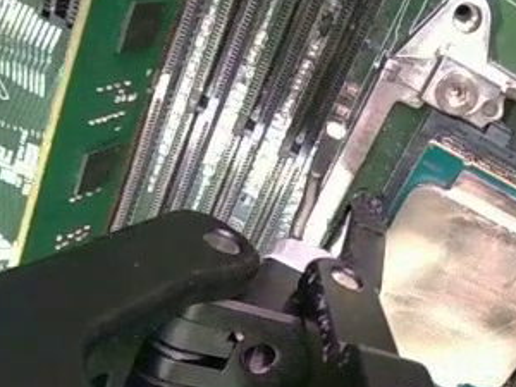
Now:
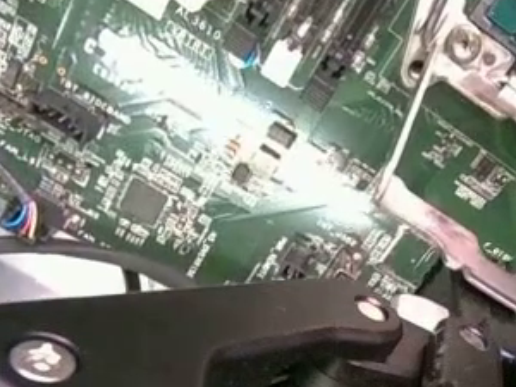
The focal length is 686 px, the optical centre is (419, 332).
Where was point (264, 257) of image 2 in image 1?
out of view
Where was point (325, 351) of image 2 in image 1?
on the gripper
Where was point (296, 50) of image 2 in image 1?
hidden
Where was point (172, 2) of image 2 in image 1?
hidden
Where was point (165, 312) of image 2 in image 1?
on the gripper
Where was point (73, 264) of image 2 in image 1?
out of view
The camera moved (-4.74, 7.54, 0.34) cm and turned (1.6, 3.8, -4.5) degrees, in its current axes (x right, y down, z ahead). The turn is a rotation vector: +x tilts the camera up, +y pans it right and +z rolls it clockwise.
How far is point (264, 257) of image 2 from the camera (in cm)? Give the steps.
In image 1: out of view, so can't triangulate
Depth: about 20.4 cm
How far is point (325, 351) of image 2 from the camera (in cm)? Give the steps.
In image 1: it moves with the camera, so can't triangulate
Depth: about 10.6 cm
